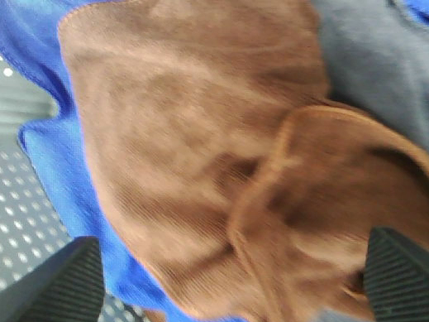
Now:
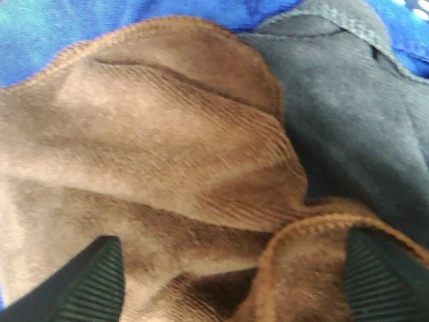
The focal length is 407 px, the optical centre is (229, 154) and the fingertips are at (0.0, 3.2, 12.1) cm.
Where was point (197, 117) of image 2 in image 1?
[256, 29]
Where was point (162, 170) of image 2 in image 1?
[230, 57]
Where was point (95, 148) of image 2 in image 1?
[183, 42]
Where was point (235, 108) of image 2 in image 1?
[283, 24]
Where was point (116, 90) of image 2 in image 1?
[199, 6]
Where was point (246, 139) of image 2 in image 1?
[290, 44]
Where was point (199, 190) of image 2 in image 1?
[254, 72]
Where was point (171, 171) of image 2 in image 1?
[236, 58]
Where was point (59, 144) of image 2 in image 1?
[156, 38]
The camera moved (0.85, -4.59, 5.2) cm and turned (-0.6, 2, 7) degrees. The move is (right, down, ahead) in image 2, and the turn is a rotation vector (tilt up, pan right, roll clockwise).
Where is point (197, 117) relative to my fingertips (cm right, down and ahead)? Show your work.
In image 1: (256, 29)
Lens distortion: small
Corrected for the turn = (256, 29) rotated by (0.6, -2, -7) degrees = (226, 23)
Shift in y = 23 - 117 = -94 px
Pixels from centre = 23 - 154 = -131 px
Depth = (focal length * move down - pixels from centre * move ahead) / shift = (407 * (-4.59) - (-131) * 5.2) / (-94) = (-1868.13 - (-681.2)) / (-94) = -1186.93 / (-94) = 12.6 cm
Right of the camera = (x - centre x) * depth / focal length = (197 - 229) * 12.6 / 407 = -1.0 cm
Down from the camera = (y - centre y) * depth / focal length = (117 - 154) * 12.6 / 407 = -1.1 cm
From the fingertips = (right, down, depth) - fingertips = (-1.0, -1.1, 12.6) - (0.0, 3.2, 12.1) = (-1.0, -4.3, 0.5) cm
Is that point where the fingertips would close? no
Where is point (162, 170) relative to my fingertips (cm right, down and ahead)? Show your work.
In image 1: (230, 57)
Lens distortion: small
Corrected for the turn = (230, 57) rotated by (0.6, -2, -7) degrees = (204, 54)
Shift in y = 54 - 170 = -116 px
Pixels from centre = 54 - 154 = -100 px
Depth = (focal length * move down - pixels from centre * move ahead) / shift = (407 * (-4.59) - (-100) * 5.2) / (-116) = (-1868.13 - (-520)) / (-116) = -1348.13 / (-116) = 11.6 cm
Right of the camera = (x - centre x) * depth / focal length = (162 - 229) * 11.6 / 407 = -1.9 cm
Down from the camera = (y - centre y) * depth / focal length = (170 - 154) * 11.6 / 407 = 0.5 cm
From the fingertips = (right, down, depth) - fingertips = (-1.9, 0.5, 11.6) - (0.0, 3.2, 12.1) = (-1.9, -2.7, -0.5) cm
Is that point where the fingertips would close? no
